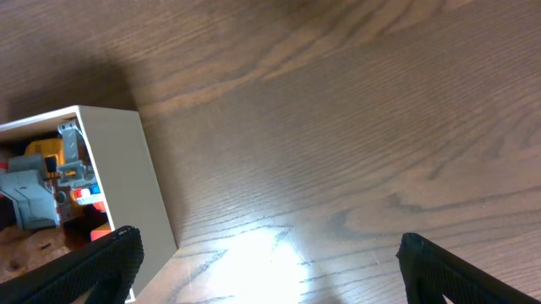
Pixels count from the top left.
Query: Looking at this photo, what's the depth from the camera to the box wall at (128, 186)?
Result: 279 mm
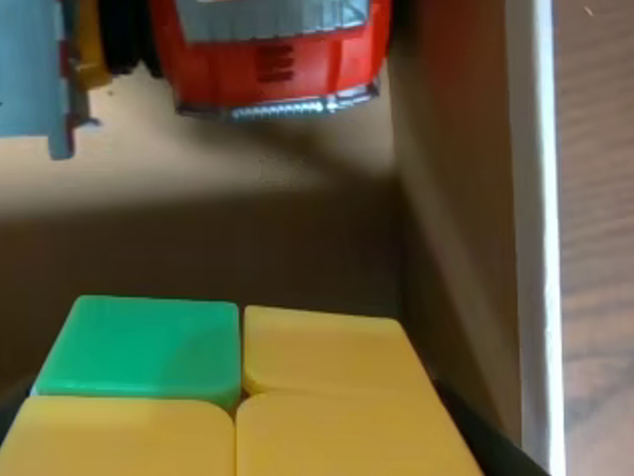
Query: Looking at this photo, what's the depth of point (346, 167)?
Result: 202 mm
